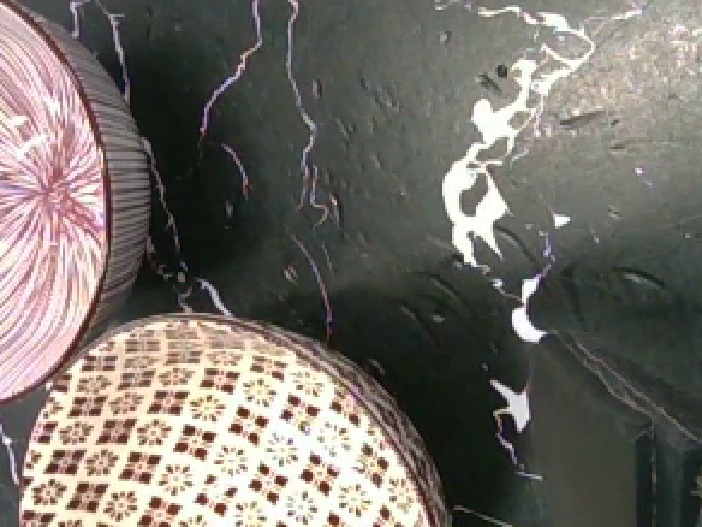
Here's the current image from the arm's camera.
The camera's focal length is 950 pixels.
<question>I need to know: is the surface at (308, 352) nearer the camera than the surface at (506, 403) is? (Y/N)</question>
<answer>Y.</answer>
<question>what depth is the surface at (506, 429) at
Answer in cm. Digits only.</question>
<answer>25.1</answer>
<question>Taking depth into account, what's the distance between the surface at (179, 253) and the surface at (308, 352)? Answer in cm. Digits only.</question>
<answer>9.2</answer>
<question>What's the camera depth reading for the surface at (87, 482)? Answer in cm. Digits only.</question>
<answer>25.1</answer>
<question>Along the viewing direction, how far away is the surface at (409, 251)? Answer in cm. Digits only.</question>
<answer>25.5</answer>
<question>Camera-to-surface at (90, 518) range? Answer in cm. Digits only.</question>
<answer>25.3</answer>
